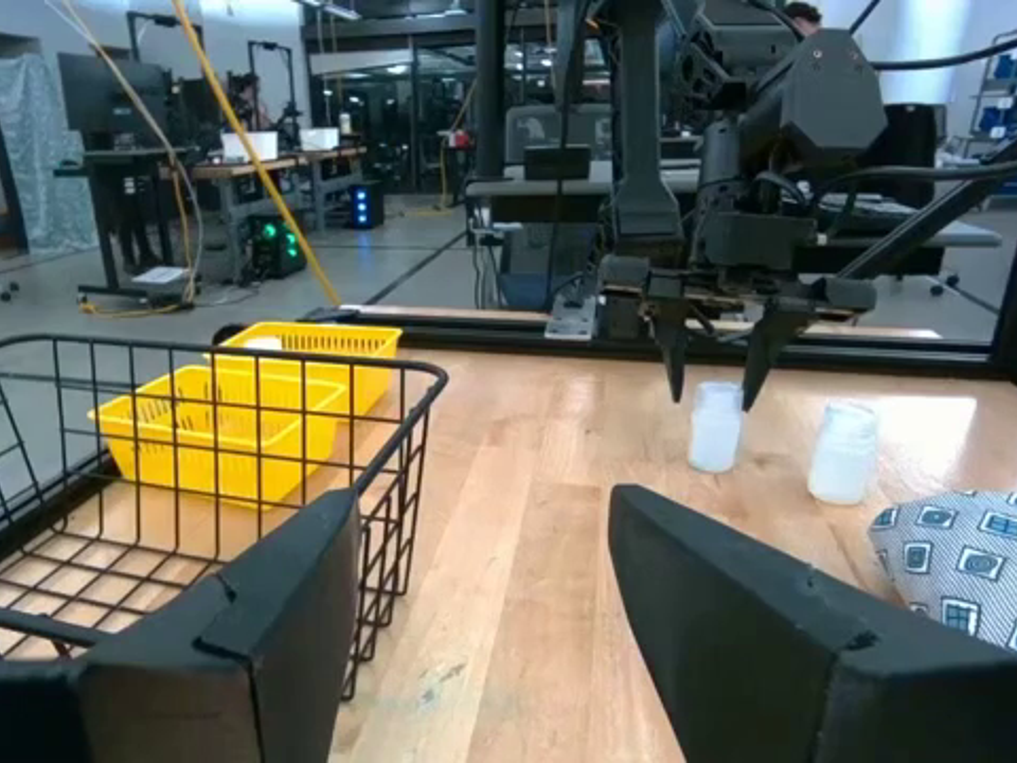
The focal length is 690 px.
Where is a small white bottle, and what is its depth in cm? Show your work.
Pixel: (717, 416)
Edge pixels: (713, 472), (719, 383)
Size in the image = sqrt((719 - 713)**2 + (472 - 383)**2) = 89 px
Actual size ~ 6.6 cm
Distance = focal length * actual size / size in the image = 690 * 6.6 / 89 = 51.2 cm
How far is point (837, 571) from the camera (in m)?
0.399
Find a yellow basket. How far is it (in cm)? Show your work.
Pixel: (170, 420)
Edge pixels: (97, 422), (333, 444)
Size in the image = sqrt((333 - 97)**2 + (444 - 422)**2) = 237 px
Actual size ~ 16.9 cm
Distance = focal length * actual size / size in the image = 690 * 16.9 / 237 = 49.2 cm
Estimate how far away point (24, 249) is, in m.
5.072
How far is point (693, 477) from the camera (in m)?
0.507
